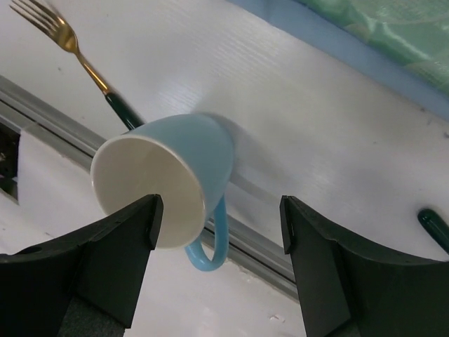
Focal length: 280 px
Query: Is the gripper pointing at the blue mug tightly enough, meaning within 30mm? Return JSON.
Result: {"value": true}
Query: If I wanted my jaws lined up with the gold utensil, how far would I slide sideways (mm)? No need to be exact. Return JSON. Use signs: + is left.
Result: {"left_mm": 173}
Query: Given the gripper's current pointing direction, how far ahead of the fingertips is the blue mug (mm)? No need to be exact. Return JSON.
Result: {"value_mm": 36}
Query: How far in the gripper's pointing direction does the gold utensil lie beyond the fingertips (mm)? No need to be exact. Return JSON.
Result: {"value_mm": 192}
